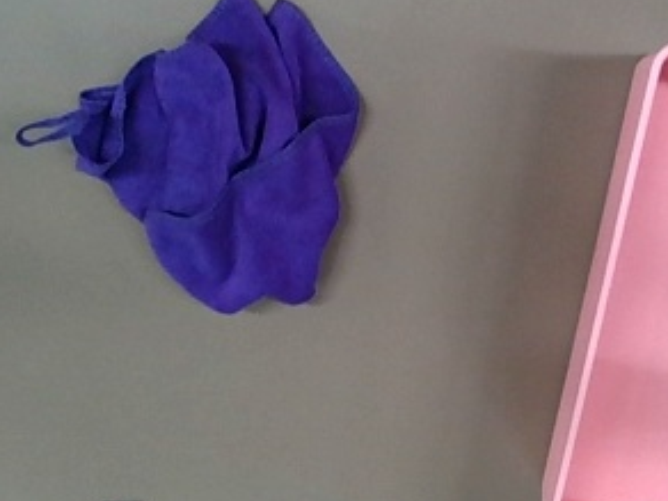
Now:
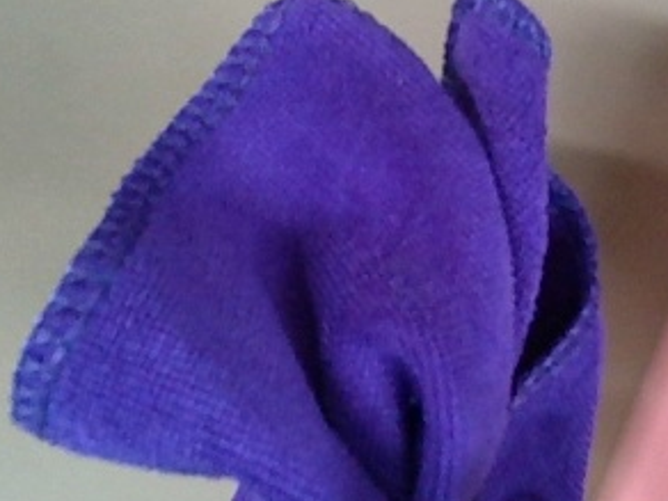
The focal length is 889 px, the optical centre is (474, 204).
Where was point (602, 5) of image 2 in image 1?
[506, 47]
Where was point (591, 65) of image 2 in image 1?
[503, 87]
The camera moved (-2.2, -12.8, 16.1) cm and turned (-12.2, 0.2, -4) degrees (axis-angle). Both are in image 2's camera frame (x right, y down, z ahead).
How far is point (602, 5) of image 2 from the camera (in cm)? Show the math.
Same point in image 1: (506, 47)
Lens distortion: small
With the camera's turn undone = (506, 47) rotated by (12.2, -0.2, 4) degrees = (523, -156)
Shift in y = -156 − 5 = -161 px
Pixels from centre = -156 − 204 = -360 px
Depth = (focal length × move down − pixels from centre × move ahead) / shift = (889 × (-12.8) − (-360) × 16.1) / (-161) = (-11379.2 − (-5796)) / (-161) = -5583.2 / (-161) = 34.7 cm
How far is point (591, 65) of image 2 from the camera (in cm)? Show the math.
Same point in image 1: (503, 87)
Lens distortion: small
With the camera's turn undone = (503, 87) rotated by (12.2, -0.2, 4) degrees = (517, -112)
Shift in y = -112 − 65 = -177 px
Pixels from centre = -112 − 204 = -316 px
Depth = (focal length × move down − pixels from centre × move ahead) / shift = (889 × (-12.8) − (-316) × 16.1) / (-177) = (-11379.2 − (-5087.6)) / (-177) = -6291.6 / (-177) = 35.5 cm
